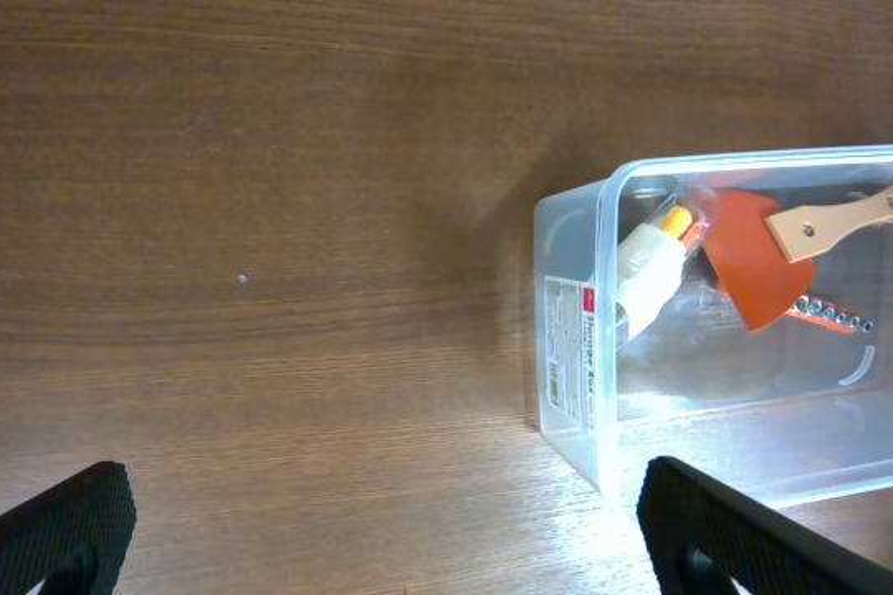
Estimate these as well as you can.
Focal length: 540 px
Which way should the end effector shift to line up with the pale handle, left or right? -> Right.
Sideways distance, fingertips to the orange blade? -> 242 millimeters to the right.
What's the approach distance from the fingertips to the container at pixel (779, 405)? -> Approx. 255 millimeters.
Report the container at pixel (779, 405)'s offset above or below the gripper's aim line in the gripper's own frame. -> 177 millimeters down.
